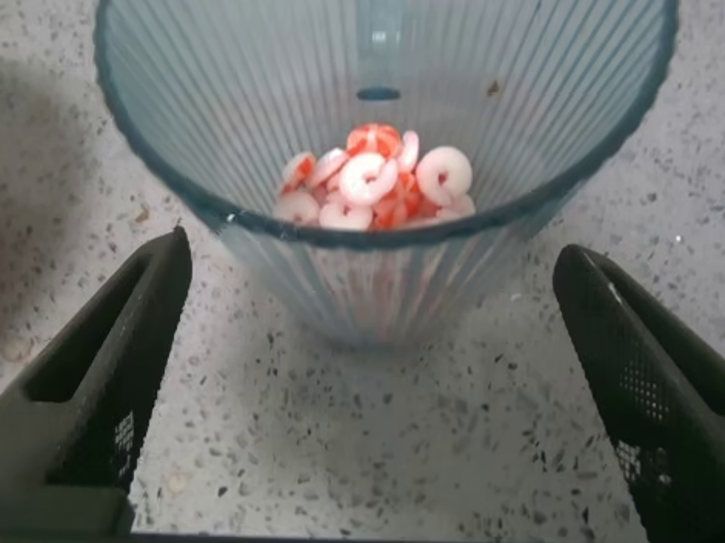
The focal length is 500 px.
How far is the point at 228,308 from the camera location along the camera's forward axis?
169mm

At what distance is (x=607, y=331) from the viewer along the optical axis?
0.102 meters

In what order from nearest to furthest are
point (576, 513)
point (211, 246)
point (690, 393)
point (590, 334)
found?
point (690, 393), point (590, 334), point (576, 513), point (211, 246)

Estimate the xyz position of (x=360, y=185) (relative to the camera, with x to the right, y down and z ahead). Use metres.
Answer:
(-0.001, -0.026, 0.151)

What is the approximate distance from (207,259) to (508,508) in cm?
12.6

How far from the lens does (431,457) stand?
0.499 feet

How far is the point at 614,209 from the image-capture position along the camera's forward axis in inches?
7.03

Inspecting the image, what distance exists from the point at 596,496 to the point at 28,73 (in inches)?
10.55

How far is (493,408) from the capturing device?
15.7 cm

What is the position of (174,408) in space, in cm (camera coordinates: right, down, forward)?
(-6.1, 4.5, 15.8)

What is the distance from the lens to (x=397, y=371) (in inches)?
6.34

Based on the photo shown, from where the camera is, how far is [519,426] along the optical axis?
0.507 feet

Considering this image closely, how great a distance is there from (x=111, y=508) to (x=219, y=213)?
1.53 inches

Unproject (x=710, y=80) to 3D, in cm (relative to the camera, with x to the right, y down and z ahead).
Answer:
(13.0, -7.2, 19.5)

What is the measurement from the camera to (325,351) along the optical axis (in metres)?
0.164

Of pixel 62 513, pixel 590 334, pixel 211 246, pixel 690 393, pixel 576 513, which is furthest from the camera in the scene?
pixel 211 246

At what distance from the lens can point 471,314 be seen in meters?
0.166

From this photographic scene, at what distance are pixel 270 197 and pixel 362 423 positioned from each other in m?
0.076

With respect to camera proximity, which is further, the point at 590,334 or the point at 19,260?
the point at 19,260

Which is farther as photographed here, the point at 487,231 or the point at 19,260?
the point at 19,260

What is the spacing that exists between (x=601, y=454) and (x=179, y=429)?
0.130 meters

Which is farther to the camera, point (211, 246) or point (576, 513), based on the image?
point (211, 246)

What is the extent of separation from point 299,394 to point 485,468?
0.199 ft
